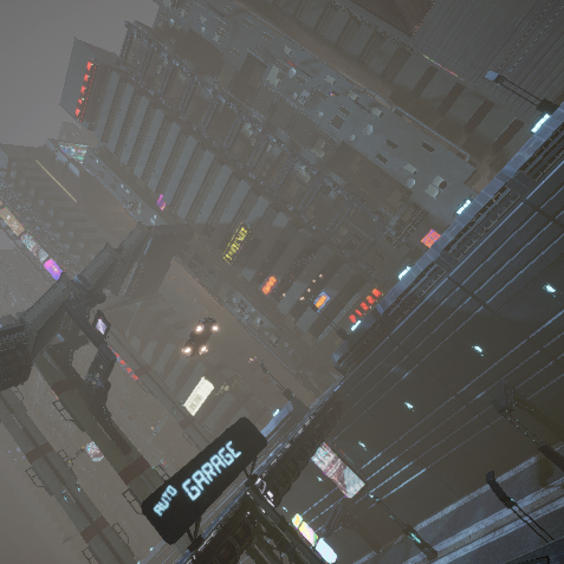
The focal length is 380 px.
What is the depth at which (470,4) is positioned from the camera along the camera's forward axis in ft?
107

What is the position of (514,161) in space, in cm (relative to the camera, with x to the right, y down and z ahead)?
(1387, -712, 2420)

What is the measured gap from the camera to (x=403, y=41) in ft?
115

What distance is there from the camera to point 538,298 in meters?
24.2

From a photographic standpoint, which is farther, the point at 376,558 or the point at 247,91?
the point at 247,91

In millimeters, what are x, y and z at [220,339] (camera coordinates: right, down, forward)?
(-10086, 9526, 60163)

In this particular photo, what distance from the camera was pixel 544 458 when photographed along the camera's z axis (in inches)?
966

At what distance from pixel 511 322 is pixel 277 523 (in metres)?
18.9

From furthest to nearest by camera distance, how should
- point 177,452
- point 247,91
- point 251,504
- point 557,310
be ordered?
point 177,452
point 247,91
point 557,310
point 251,504

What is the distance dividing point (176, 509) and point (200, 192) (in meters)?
38.0

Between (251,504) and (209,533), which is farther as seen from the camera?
(251,504)

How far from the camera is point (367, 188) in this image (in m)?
44.5

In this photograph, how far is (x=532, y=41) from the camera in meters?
31.2

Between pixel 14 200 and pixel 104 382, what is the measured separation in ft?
191

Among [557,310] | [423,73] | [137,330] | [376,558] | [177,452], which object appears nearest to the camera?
[557,310]

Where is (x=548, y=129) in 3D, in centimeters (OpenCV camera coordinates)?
(1502, -856, 2318)

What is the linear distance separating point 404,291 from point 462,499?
1608cm

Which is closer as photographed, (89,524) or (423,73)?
(89,524)

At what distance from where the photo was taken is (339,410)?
30.7m

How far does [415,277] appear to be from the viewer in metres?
27.6

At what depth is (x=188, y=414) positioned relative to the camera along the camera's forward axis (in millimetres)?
46774

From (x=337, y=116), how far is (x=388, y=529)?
39051mm

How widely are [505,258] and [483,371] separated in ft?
25.5
